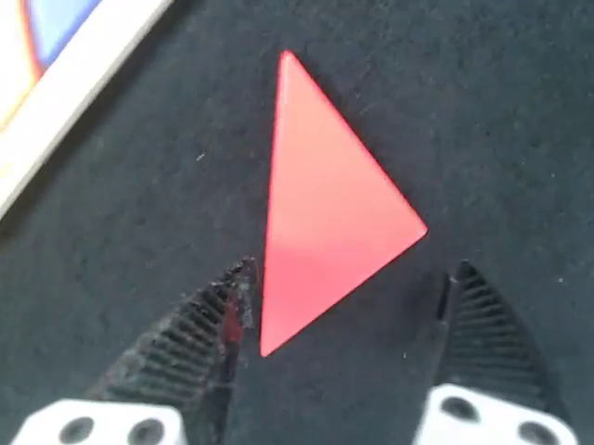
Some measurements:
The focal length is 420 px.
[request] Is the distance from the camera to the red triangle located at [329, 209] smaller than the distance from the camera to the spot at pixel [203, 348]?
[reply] nope
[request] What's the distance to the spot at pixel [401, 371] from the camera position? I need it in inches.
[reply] 6.5 inches
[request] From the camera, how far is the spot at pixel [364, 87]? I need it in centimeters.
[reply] 12.5 centimeters
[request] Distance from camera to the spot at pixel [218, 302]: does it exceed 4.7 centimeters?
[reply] yep
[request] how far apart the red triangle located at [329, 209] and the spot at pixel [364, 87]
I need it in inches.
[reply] 1.5 inches
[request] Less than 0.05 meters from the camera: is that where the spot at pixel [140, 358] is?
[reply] nope
